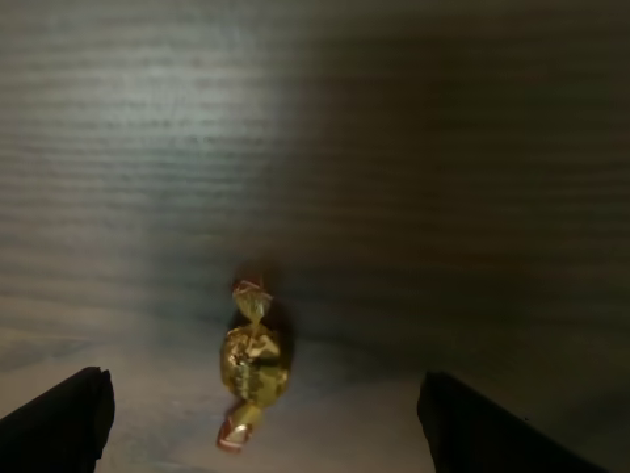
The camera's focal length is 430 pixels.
Need depth of the spot at (142, 227) from the camera. Use m. Format: JSON
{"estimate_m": 0.125}

Checking: how far is the spot at (142, 227) from the spot at (471, 96)? Use m. Format: JSON
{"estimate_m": 0.099}

The spot at (596, 313) to the spot at (171, 78), how far? Use m. Format: JSON
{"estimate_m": 0.141}

Which object, the spot at (461, 346) or the spot at (487, 49), has more distance to the camera? Format: JSON
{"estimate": "spot at (461, 346)"}

